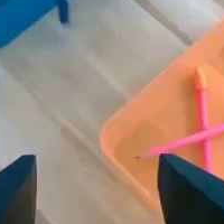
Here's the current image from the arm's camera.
Please compare the point at (x=125, y=172) and the point at (x=47, y=0) and say which is nearer to the camera.
the point at (x=125, y=172)
Compute the depth of the point at (x=105, y=64) in camera coordinates. I need it in millimeters. No need to be exact.
roughly 385 mm
Determine the distance from the point at (x=215, y=153) to the point at (x=167, y=130). I need it in millimeters. No need to be exact.
roughly 48 mm
In this picture, how far from the camera is the point at (x=120, y=68)? I need it in millimeters. No need to be exact.
roughly 383 mm
What's the depth of the point at (x=211, y=86) in this frame? I need it in millimeters. No need to be exact.
roughly 379 mm
Give the depth of the point at (x=167, y=130) relative to the camera. I need it in millimeters. No need to be exact.
roughly 361 mm
Distance of the point at (x=215, y=153) from camera < 900 mm?
yes
